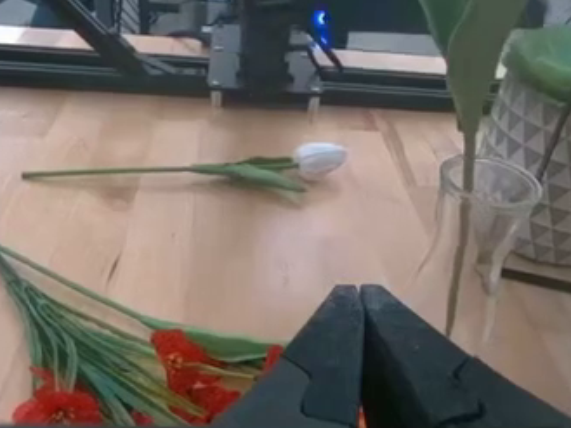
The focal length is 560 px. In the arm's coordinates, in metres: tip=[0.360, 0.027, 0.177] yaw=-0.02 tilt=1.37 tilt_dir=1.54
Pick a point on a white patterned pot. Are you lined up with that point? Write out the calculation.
White patterned pot: at (568, 239)
Where the gripper would land if lowered straight down: below the image
Error right in the image ≈ 0.203 m
Error up in the image ≈ 0.272 m
Image right, in the arm's axes = (cos(yaw), sin(yaw)) = (cos(-0.02), sin(-0.02)) = (1.000, -0.020)
Image up, in the arm's axes = (-sin(yaw), cos(yaw)) = (0.020, 1.000)
Move = error right × image right + error up × image up = 0.203 × (1.000, -0.020) + 0.272 × (0.020, 1.000) = (0.208, 0.268) m
Goal = tip + move = (0.360, 0.027) + (0.208, 0.268) = (0.568, 0.295) m
Length of the move = √(0.208² + 0.268²) = 0.339 m
Lined up (within 0.02 m)? 0.339 ≥ 0.02, so no
